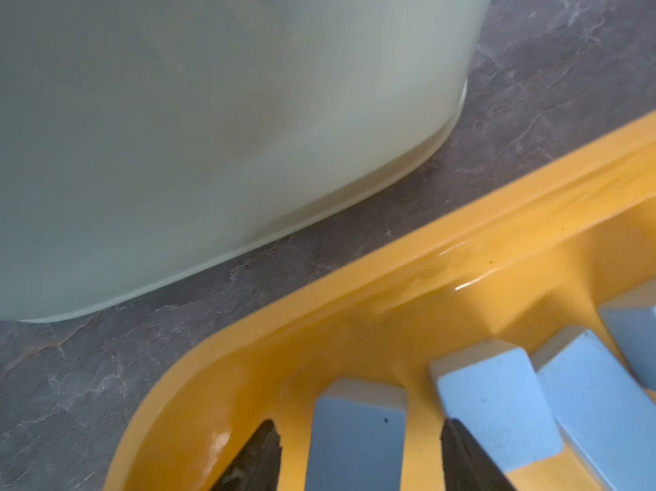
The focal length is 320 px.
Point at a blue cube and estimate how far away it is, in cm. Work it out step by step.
Position in the image: (356, 453)
Edges: (310, 442), (403, 453)
Apparent size = sqrt((403 - 310)^2 + (453 - 442)^2) = 94 px
Physical size: about 2.9 cm
Distance from the camera = focal length * physical size / apparent size = 320 * 2.9 / 94 = 9.9 cm
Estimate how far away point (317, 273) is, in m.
0.142
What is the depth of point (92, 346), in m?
0.151
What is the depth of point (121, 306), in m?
0.152
